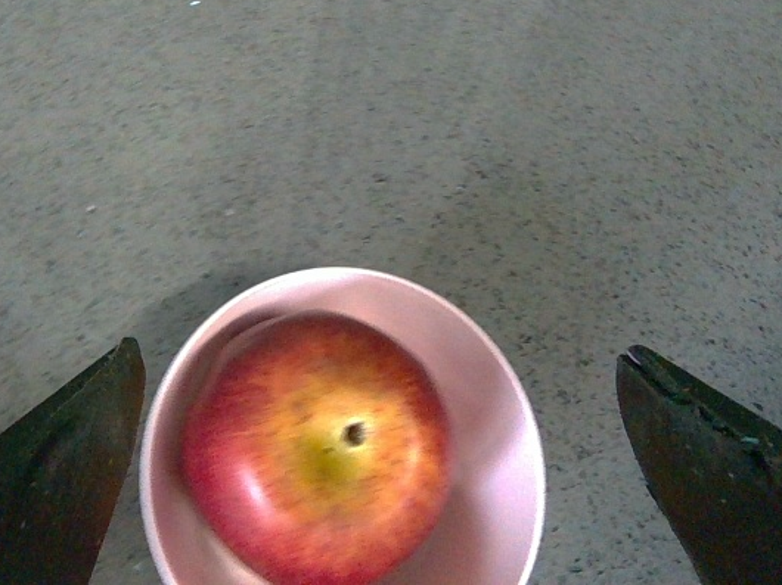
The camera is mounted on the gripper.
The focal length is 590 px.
> Side of the bowl at 484,541 with respect to the end effector: left or right?
Right
> my fingertips and the apple at 316,459: how far apart?
0.05 meters
> How far away from the viewer does the bowl at 484,541 sit?
0.17 meters
> Up or down in my own frame, to aim at the bowl at 484,541?
Down
